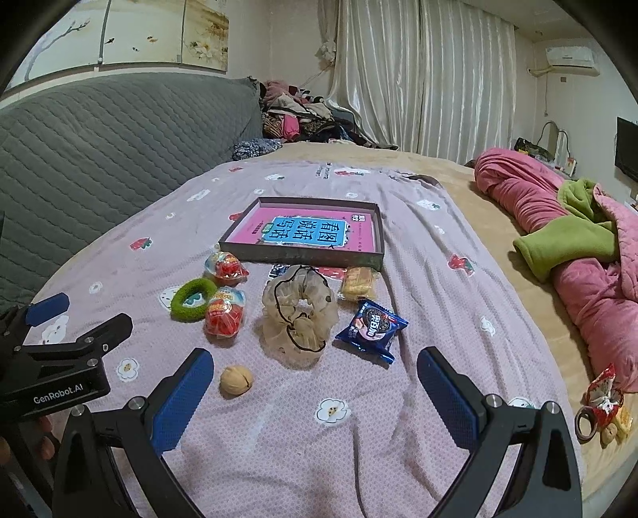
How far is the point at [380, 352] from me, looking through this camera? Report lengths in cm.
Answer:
~25.6 cm.
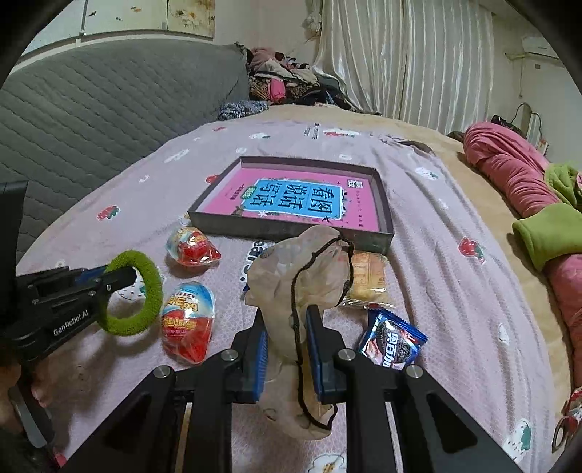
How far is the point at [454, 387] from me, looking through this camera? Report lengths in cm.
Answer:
~13.9 cm.
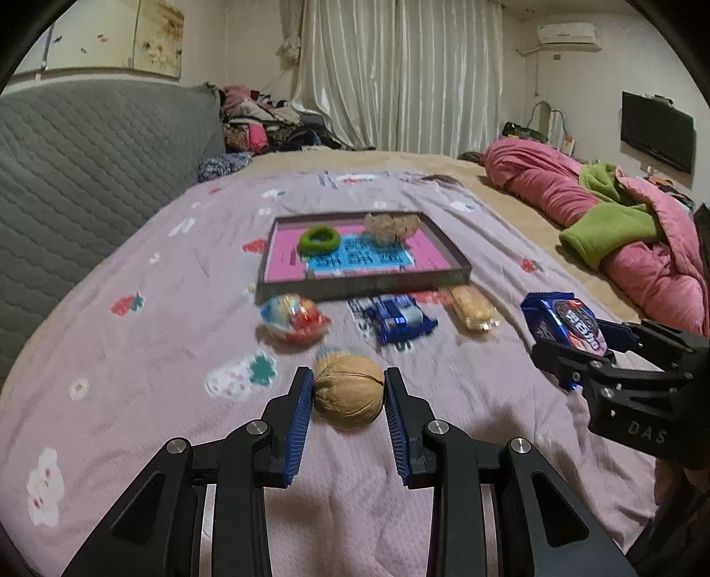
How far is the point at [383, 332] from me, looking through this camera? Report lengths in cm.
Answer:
~28.4 cm.
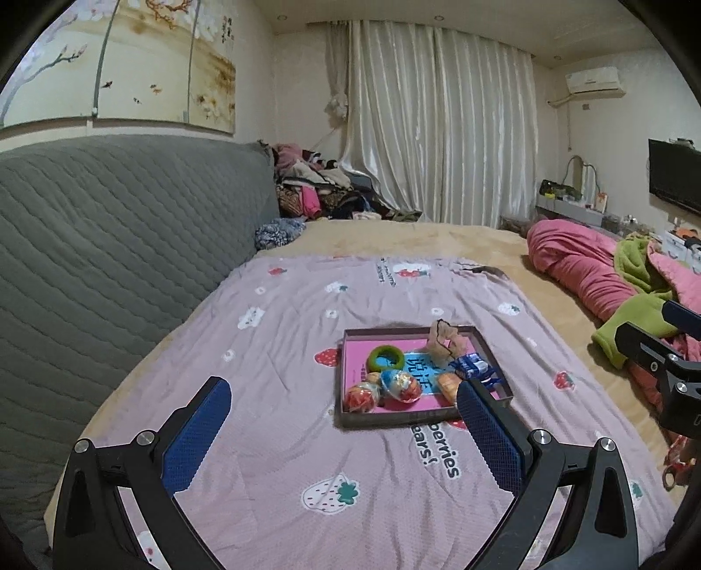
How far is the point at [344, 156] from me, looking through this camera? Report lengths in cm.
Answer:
~241.5 cm.
